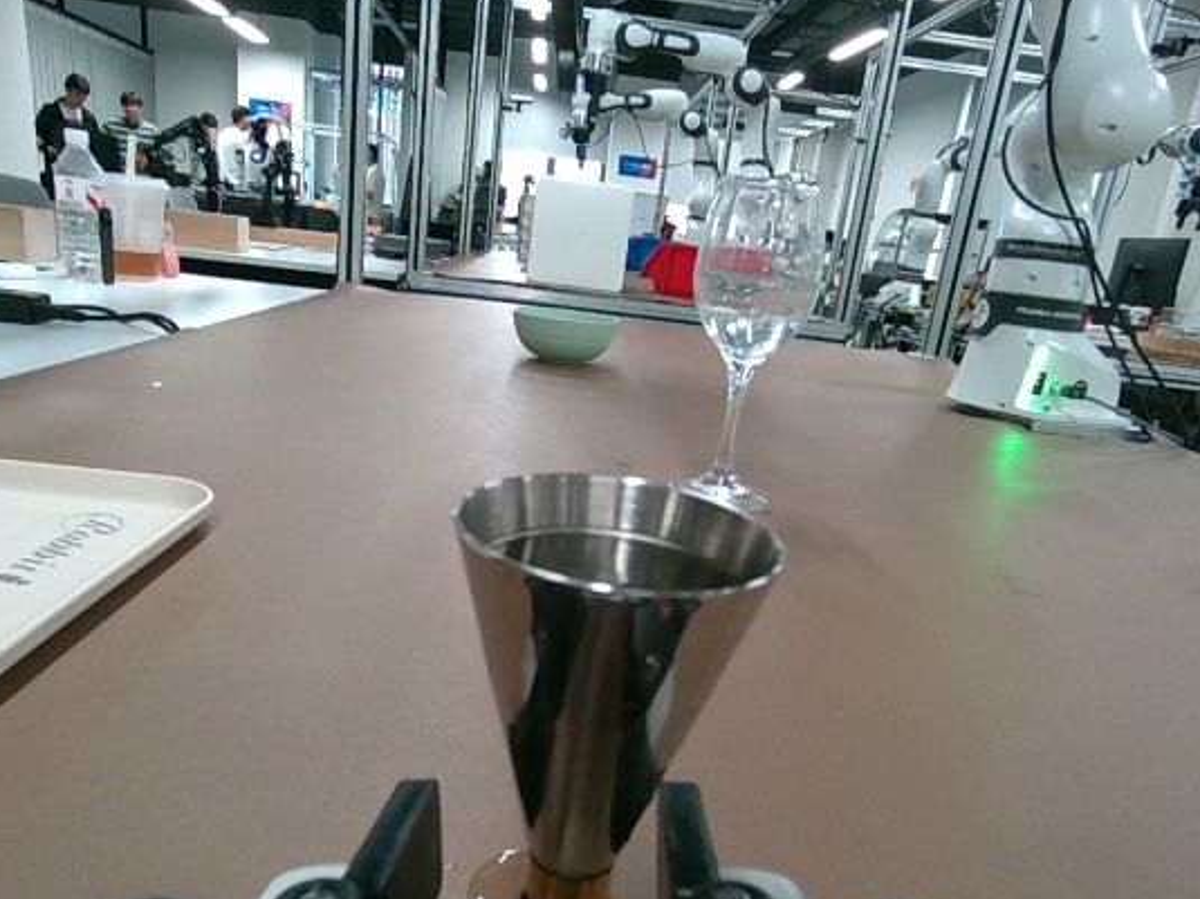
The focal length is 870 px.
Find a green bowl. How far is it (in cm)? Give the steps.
Position in the image: (570, 337)
Edges: (516, 329), (609, 343)
Size in the image = √((609 - 516)² + (343 - 329)²) = 94 px
True size ≈ 11.5 cm
Distance from the camera = focal length × true size / size in the image = 870 × 11.5 / 94 = 106.4 cm
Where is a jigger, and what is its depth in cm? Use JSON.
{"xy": [644, 628], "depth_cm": 10.6}
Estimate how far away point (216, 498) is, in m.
0.456
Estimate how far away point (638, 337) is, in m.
1.433
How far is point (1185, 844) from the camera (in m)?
0.265
